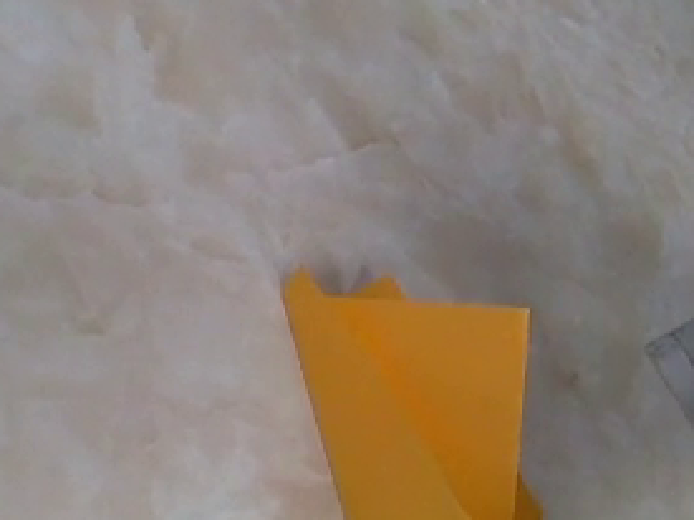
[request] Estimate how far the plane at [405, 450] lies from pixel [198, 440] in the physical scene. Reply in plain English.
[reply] The vector from pixel [198, 440] to the plane at [405, 450] has a length of 0.062 metres.
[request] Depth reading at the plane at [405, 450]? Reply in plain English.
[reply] The camera sees the plane at [405, 450] at a depth of 0.299 metres.
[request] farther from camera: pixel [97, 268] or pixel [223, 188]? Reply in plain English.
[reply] Ranking pixel [97, 268] and pixel [223, 188] by depth, the farther comes out as pixel [223, 188].
